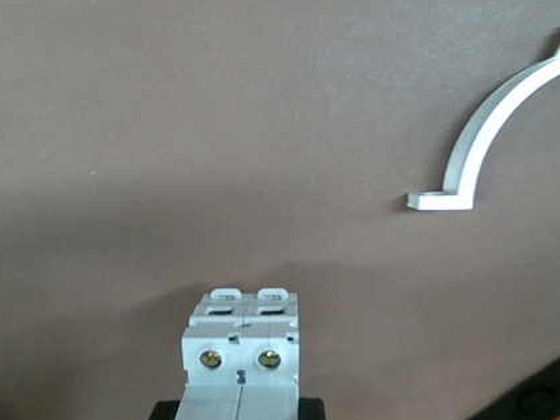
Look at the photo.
The circuit breaker near (240, 378) has a depth from the camera of 153 millimetres.
Pixel (535, 39) has a depth from the camera of 214 millimetres.
The circuit breaker near (240, 378) and pixel (9, 84) sit about 157 millimetres from each other.
In camera coordinates, pixel (150, 186) has a depth of 221 millimetres.
Pixel (9, 84) is at a depth of 215 millimetres.
